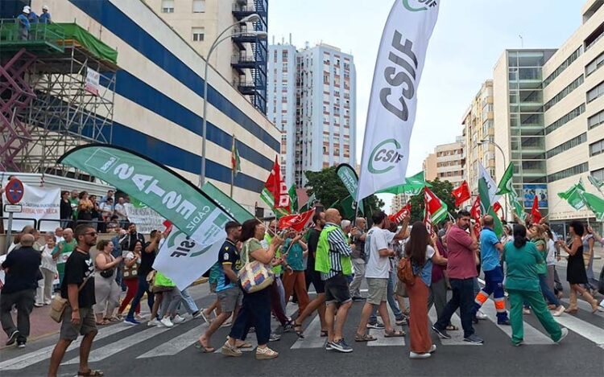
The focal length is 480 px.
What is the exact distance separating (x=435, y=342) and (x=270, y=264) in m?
2.61

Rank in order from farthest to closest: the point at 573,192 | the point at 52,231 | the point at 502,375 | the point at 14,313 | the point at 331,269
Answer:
1. the point at 573,192
2. the point at 52,231
3. the point at 14,313
4. the point at 331,269
5. the point at 502,375

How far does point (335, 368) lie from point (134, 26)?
2941cm

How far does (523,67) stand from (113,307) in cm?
6825

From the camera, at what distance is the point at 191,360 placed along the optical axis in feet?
20.0

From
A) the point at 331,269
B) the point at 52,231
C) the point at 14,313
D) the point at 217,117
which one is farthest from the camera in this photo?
the point at 217,117

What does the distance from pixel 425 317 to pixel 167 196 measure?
3709mm

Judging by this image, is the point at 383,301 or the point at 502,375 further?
the point at 383,301

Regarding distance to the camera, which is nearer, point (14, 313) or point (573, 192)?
point (14, 313)

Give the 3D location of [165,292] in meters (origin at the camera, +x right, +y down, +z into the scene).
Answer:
(-2.47, 1.88, 8.62)

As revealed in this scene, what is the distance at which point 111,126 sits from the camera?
998 inches

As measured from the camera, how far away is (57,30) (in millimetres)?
19750

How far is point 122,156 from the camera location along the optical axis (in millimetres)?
6039

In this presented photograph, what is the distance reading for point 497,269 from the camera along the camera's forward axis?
25.9 ft

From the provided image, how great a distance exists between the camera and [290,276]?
28.4 ft

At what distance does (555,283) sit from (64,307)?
9.88 meters

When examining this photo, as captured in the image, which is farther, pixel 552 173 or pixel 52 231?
pixel 552 173

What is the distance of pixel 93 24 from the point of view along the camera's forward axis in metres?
25.5

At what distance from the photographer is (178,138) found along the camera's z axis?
36531mm

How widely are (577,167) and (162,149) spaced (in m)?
45.3

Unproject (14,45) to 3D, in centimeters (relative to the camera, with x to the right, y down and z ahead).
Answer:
(-1161, -579, 1927)

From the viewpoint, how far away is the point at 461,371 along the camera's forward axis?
5.25m

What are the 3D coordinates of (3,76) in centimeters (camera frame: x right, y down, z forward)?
(-1222, -458, 1952)
